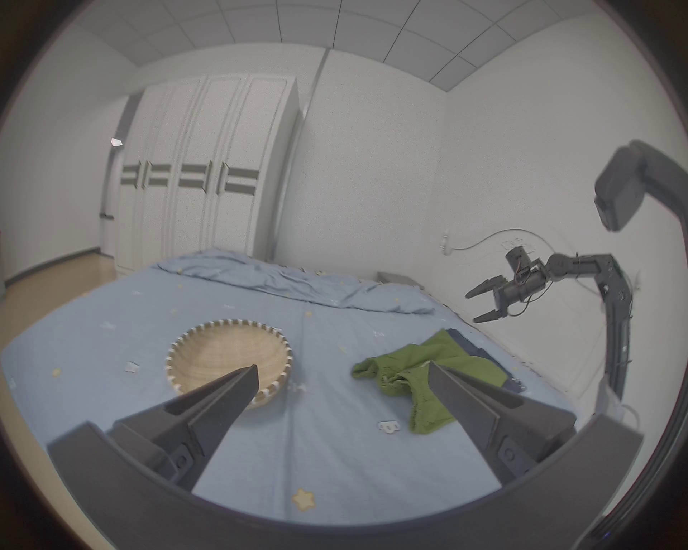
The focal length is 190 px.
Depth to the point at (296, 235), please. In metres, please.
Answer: 1.829 metres
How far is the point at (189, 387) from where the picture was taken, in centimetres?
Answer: 27.5 centimetres
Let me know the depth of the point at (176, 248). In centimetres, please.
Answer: 118.9 centimetres
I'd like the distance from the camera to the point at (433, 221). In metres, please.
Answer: 1.771 metres
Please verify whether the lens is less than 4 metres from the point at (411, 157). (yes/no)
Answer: yes
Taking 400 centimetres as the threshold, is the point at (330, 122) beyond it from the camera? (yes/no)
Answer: no
